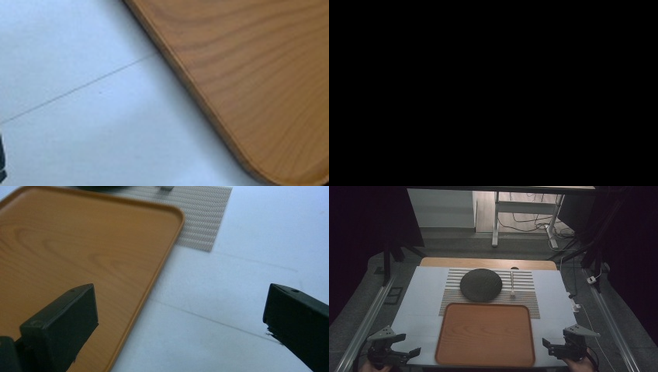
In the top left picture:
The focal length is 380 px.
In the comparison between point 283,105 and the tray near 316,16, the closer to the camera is point 283,105.
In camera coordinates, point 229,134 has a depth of 19.3cm.
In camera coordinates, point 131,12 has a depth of 22.7cm.
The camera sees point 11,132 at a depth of 17.2cm.
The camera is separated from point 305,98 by 22.5cm.
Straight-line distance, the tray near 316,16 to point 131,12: 12.6cm.
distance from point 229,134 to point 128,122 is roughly 5.2cm
